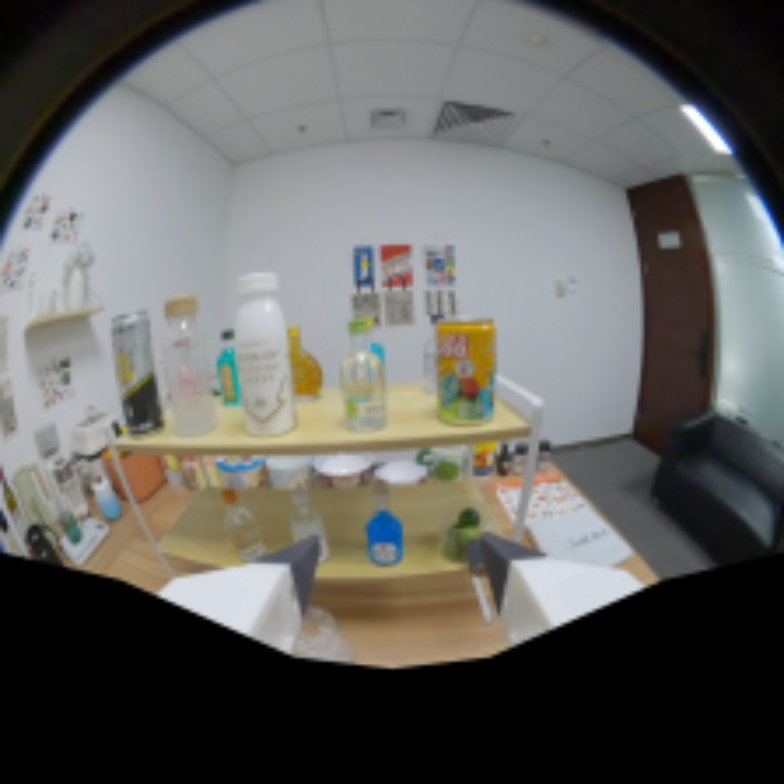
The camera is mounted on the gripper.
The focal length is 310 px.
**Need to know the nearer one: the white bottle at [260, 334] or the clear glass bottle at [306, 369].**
the white bottle

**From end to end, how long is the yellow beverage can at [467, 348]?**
~8.8 centimetres

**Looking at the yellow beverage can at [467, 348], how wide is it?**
~4.9 centimetres

